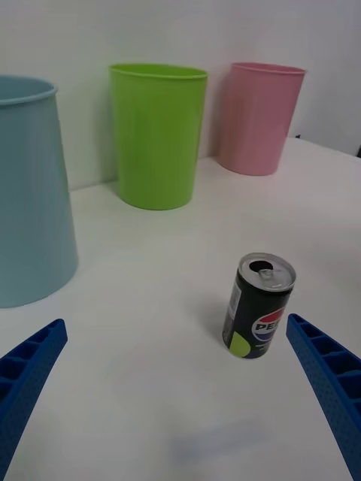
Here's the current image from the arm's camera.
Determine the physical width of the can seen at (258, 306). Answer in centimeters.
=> 5.0 cm wide.
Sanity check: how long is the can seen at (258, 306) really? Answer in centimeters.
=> Roughly 11.2 cm.
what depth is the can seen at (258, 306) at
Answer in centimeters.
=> Roughly 26.3 cm.
